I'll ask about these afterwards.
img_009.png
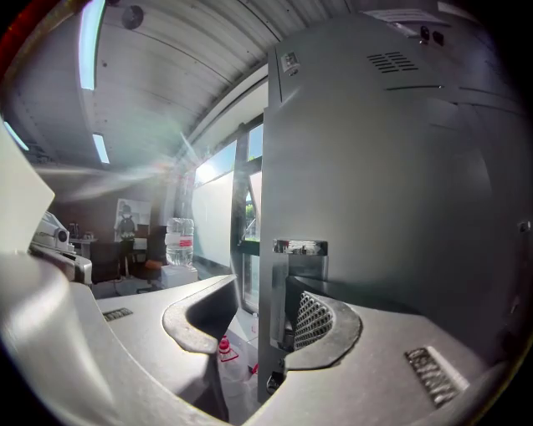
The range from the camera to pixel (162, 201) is two hundred seventy-four centimetres.
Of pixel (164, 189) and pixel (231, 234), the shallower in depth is pixel (231, 234).
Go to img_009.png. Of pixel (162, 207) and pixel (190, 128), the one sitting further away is pixel (162, 207).
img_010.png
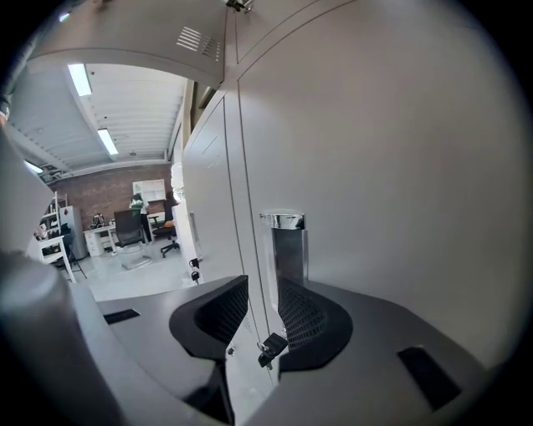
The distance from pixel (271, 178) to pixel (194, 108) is forty-six centimetres.
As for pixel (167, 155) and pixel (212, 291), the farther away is pixel (167, 155).
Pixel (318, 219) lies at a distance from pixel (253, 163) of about seven centimetres.
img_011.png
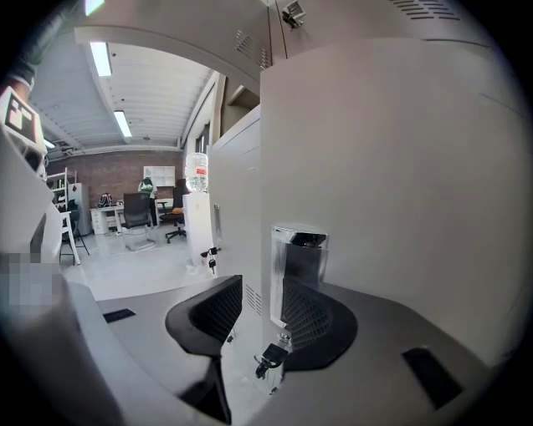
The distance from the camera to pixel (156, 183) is three hundred twenty-two centimetres.
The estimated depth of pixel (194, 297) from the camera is six centimetres.
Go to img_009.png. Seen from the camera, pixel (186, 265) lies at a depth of one hundred one centimetres.
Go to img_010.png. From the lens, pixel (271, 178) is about nine centimetres away.
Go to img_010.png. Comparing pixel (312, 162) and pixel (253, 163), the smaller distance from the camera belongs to pixel (312, 162).
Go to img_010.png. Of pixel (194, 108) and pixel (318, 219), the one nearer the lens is pixel (318, 219).
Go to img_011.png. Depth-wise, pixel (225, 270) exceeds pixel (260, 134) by seventeen centimetres.
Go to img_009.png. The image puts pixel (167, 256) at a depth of ninety-one centimetres.
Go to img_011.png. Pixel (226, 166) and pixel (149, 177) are four hundred sixty-six centimetres apart.
